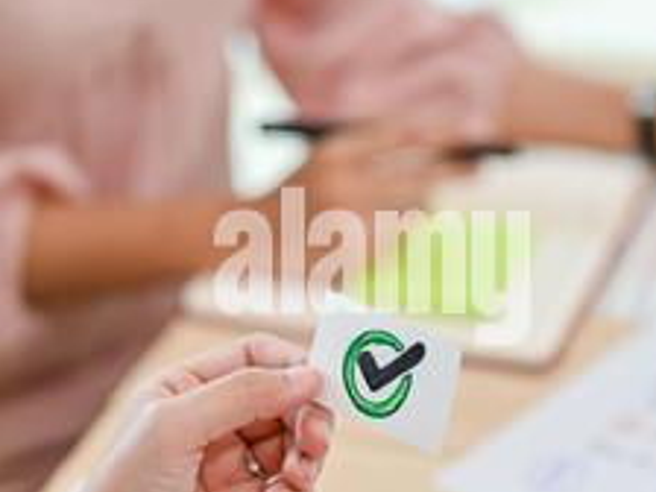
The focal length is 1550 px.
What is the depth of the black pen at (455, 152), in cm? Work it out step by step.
Edge pixels: (260, 125), (511, 154)
True span parallel to the image plane ≈ 16.8 cm
Span in pixels = √((511 − 260)² + (154 − 125)²) = 253 px
Depth = focal length × true span ÷ span in pixels = 1550 × 16.8 ÷ 253 = 102.9 cm
